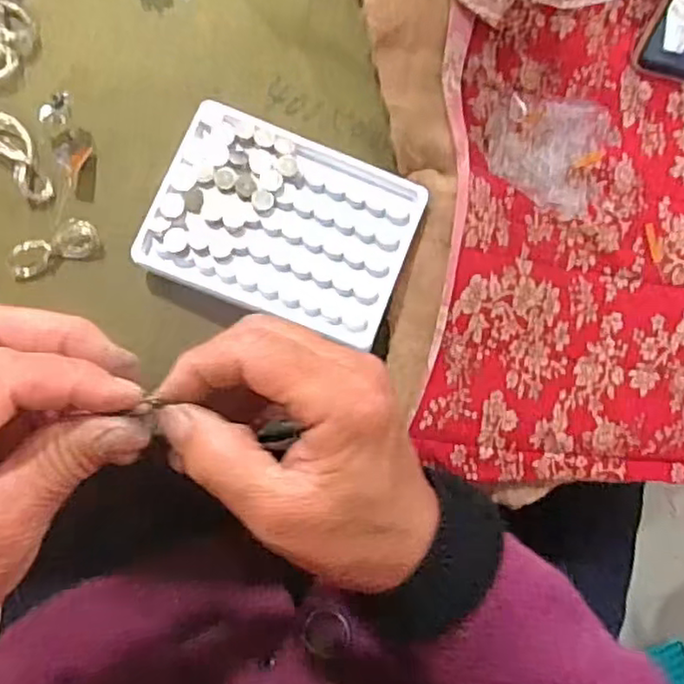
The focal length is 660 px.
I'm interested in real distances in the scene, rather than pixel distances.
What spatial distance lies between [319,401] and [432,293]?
0.131 m

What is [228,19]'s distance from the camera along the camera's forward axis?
1.223 ft

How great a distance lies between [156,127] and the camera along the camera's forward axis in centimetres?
36.6

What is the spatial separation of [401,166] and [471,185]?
40 mm

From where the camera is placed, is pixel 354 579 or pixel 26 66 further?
pixel 26 66

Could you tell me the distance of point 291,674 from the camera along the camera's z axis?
39.1 cm

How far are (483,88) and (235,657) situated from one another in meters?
0.371

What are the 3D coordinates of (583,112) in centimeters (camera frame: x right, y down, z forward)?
(13.9, -13.2, 37.5)

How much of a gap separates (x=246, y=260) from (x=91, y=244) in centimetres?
8.4

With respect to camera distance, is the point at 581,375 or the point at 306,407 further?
the point at 581,375

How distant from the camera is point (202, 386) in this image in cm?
25.6

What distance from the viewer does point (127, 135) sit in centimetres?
36.4

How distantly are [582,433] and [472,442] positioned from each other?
6.0 cm

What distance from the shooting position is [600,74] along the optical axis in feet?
1.246

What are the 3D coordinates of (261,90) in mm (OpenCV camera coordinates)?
(-45, -143, 369)

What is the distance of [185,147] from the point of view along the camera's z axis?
0.345m

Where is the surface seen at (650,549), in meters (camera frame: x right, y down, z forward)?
(0.523, 0.349, 1.134)

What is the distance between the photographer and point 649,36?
36.6cm

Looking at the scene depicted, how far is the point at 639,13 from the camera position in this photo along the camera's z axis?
0.380 meters

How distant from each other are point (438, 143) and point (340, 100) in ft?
0.208

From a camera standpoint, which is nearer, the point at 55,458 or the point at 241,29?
the point at 55,458
